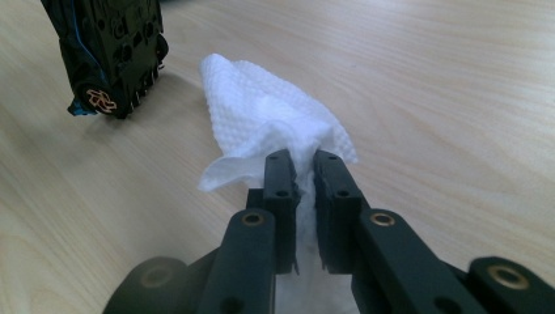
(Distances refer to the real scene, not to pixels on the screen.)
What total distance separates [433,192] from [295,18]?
0.578ft

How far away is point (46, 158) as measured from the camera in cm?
17.8

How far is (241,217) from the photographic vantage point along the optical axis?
6.8 centimetres

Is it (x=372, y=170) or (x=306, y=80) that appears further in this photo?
(x=306, y=80)

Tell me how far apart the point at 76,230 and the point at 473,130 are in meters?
0.21

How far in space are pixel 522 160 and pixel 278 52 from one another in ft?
0.52

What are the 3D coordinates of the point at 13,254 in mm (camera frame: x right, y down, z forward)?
(-132, 49, 141)

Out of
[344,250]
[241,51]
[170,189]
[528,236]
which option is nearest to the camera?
[344,250]

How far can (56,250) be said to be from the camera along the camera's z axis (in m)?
0.14

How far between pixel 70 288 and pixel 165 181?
0.06 meters

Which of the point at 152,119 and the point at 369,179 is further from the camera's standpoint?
the point at 152,119

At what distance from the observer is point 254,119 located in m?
0.11

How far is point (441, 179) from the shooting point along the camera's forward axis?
0.13 metres

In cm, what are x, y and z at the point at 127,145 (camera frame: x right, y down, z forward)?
(-9.2, -0.6, 17.5)

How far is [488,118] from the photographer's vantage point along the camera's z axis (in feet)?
0.49

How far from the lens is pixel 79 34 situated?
13.4cm

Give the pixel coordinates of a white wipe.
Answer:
[268, 118]

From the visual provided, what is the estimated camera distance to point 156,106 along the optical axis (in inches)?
7.59
